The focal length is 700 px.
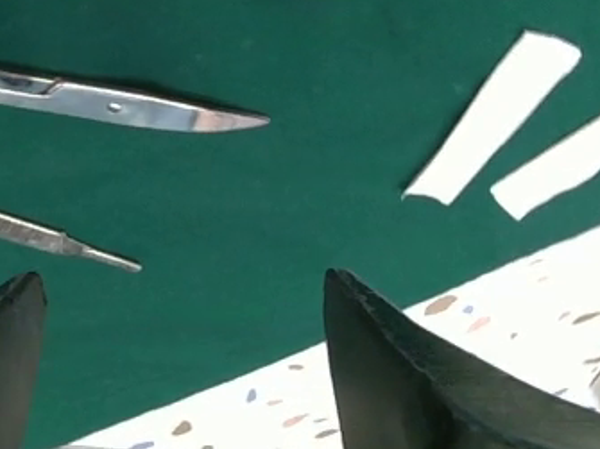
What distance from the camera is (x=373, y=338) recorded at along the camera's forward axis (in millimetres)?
108

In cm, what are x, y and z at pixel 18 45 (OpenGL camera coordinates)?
(-6.7, 4.3, -15.7)

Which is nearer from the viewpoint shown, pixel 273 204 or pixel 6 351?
pixel 6 351

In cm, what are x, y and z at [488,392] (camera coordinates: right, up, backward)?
(2.2, -2.0, -8.8)

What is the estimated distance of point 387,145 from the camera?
0.23m

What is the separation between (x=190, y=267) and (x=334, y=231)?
0.05m

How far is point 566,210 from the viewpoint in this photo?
294 mm

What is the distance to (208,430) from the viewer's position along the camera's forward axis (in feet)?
1.26

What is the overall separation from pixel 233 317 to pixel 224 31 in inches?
5.68

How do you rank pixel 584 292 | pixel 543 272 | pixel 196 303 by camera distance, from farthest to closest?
pixel 584 292 > pixel 543 272 > pixel 196 303

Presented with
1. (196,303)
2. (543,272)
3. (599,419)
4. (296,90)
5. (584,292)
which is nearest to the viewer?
(599,419)

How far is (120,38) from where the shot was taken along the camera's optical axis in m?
0.16

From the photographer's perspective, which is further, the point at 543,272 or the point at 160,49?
the point at 543,272

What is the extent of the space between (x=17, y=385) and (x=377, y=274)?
187 millimetres

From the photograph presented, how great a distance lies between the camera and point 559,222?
0.987 ft

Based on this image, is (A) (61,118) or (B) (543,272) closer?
(A) (61,118)

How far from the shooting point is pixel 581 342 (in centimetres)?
43.0

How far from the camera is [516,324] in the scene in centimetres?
38.3

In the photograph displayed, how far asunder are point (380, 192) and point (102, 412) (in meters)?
0.17

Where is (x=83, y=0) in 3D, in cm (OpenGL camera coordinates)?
(-5.0, 5.2, -15.3)

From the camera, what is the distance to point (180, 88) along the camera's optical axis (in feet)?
0.60

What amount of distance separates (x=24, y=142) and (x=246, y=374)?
191 mm

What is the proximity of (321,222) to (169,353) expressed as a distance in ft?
0.31
